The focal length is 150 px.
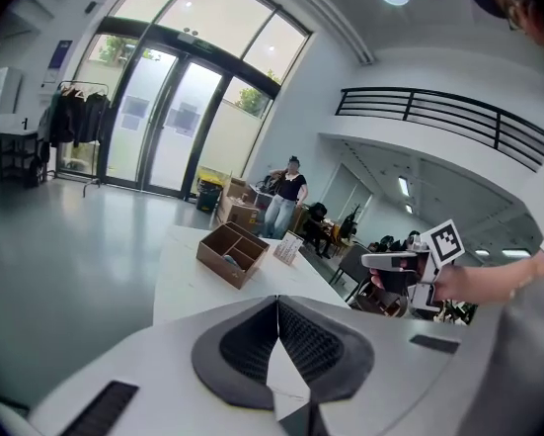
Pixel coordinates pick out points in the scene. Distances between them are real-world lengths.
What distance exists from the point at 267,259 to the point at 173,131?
270.8 centimetres

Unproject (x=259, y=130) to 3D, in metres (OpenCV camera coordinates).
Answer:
(-0.259, -1.745, 2.768)

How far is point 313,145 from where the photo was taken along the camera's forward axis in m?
3.167

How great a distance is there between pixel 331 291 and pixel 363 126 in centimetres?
300.2

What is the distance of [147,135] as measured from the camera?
1.856 meters

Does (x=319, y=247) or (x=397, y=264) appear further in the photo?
(x=319, y=247)

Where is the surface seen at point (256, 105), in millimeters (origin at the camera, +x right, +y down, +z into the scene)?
(-309, -2184, 2517)

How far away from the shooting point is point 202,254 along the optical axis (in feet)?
1.549

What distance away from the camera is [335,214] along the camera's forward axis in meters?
5.020

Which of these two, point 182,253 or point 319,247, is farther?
point 319,247

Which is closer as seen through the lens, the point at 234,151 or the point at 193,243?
the point at 193,243

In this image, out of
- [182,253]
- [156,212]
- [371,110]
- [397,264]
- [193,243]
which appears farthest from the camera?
[371,110]

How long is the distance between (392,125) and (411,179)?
1993 millimetres

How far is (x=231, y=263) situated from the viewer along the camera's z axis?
0.442 metres

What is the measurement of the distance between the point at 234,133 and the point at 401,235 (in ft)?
20.190

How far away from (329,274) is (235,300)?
2.854 m

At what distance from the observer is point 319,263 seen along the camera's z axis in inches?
120.43

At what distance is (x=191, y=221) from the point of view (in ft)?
6.955

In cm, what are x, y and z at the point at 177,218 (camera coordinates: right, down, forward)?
(-141.0, 0.5, 201.6)

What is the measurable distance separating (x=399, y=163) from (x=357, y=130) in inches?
56.05

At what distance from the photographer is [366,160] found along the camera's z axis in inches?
150.45

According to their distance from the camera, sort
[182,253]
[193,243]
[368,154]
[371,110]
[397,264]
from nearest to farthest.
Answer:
[397,264] < [182,253] < [193,243] < [371,110] < [368,154]

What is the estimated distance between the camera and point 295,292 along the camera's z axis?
1.763ft
